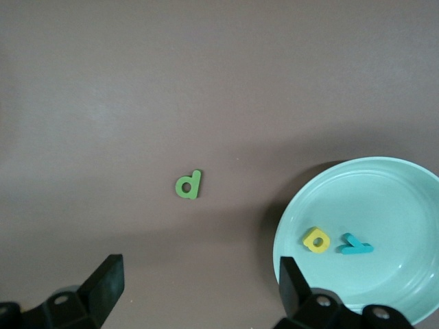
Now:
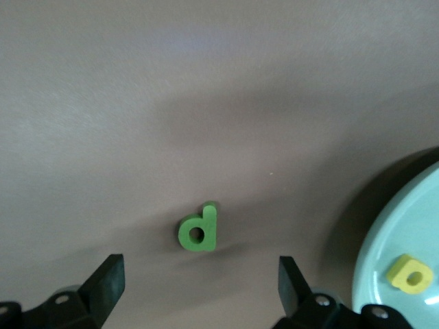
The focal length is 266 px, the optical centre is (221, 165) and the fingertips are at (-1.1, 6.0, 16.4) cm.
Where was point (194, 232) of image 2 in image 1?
[185, 185]
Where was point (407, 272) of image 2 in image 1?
[313, 237]
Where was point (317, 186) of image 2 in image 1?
[264, 172]
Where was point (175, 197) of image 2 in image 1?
[178, 162]
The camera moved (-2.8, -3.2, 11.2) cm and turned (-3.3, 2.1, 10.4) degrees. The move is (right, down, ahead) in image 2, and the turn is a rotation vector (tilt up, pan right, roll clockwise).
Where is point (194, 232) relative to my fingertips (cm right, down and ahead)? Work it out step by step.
Match in image 1: (185, 185)
Lens distortion: small
With the camera's turn undone = (185, 185) rotated by (3.3, -2.1, -10.4) degrees = (178, 177)
Disparity in y = 177 − 232 = -55 px
Pixels from centre = 177 − 165 = 12 px
Depth = (focal length × move down − pixels from centre × move ahead) / disparity = (266 × (-3.2) − 12 × 11.2) / (-55) = (-851.2 − 134.4) / (-55) = -985.6 / (-55) = 17.9 cm
Right of the camera = (x − centre x) × depth / focal length = (194 − 221) × 17.9 / 266 = -1.8 cm
Down from the camera = (y − centre y) × depth / focal length = (232 − 165) × 17.9 / 266 = 4.5 cm
From the fingertips = (right, down, depth) − fingertips = (-1.8, 4.5, 17.9) − (-1.1, 6.0, 16.4) = (-0.7, -1.5, 1.5) cm
Between the fingers? no
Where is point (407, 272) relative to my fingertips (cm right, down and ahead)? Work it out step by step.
Match in image 1: (313, 237)
Lens distortion: small
With the camera's turn undone = (313, 237) rotated by (3.3, -2.1, -10.4) degrees = (311, 204)
Disparity in x = 311 − 407 = -96 px
Pixels from centre = 311 − 221 = 90 px
Depth = (focal length × move right − pixels from centre × move ahead) / disparity = (266 × (-2.8) − 90 × 11.2) / (-96) = (-744.8 − 1008) / (-96) = -1752.8 / (-96) = 18.3 cm
Right of the camera ≈ 13.0 cm
Down from the camera ≈ 7.4 cm
From the fingertips = (right, down, depth) − fingertips = (13.0, 7.4, 18.3) − (-1.1, 6.0, 16.4) = (14.1, 1.4, 1.9) cm
Between the fingers? no
